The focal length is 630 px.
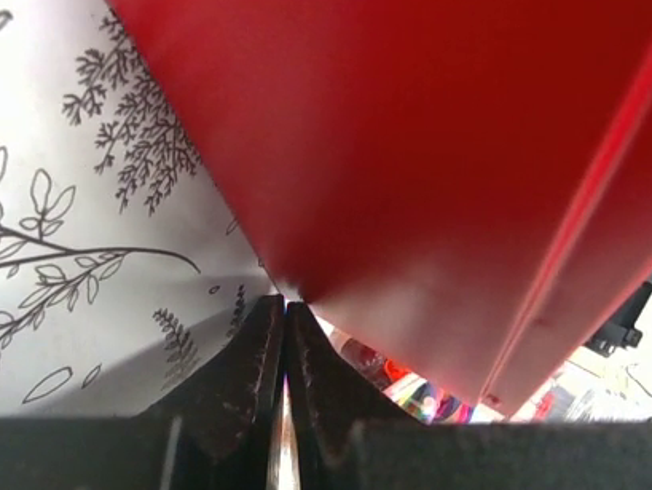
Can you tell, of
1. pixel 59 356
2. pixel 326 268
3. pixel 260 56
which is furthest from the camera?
pixel 326 268

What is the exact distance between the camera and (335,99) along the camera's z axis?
0.202ft

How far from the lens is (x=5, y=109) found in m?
0.06

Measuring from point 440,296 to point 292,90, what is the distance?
4.2cm

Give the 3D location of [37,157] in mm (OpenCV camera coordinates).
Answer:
(-32, -10, 68)

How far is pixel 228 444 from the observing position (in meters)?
0.07

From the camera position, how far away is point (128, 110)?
77 mm

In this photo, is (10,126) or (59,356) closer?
(10,126)

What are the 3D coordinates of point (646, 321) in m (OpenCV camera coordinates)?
(0.242, 0.058, 0.485)

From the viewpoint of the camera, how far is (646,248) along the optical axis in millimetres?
63

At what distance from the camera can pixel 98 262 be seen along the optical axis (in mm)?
86

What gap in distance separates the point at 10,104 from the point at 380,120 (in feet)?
0.12

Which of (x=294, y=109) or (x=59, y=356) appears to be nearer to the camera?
(x=294, y=109)

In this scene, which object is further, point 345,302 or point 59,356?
point 345,302

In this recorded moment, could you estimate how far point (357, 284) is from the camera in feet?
0.35

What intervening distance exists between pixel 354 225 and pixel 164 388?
0.06 meters

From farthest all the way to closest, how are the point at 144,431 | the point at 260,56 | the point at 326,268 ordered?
the point at 326,268 → the point at 260,56 → the point at 144,431

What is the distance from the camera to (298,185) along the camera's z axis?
84mm

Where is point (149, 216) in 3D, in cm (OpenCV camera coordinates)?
(-2.6, -0.4, 9.2)

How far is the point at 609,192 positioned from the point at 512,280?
2.2 centimetres

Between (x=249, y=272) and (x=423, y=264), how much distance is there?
2.19 inches

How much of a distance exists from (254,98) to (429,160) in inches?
0.83

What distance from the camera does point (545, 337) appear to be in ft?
0.30
